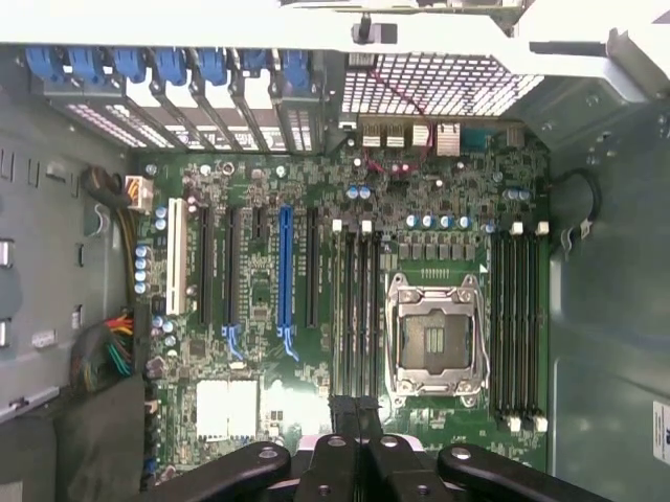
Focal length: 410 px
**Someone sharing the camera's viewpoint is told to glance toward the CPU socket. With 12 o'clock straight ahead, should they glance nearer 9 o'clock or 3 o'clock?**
3 o'clock

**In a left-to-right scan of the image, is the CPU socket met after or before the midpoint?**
after

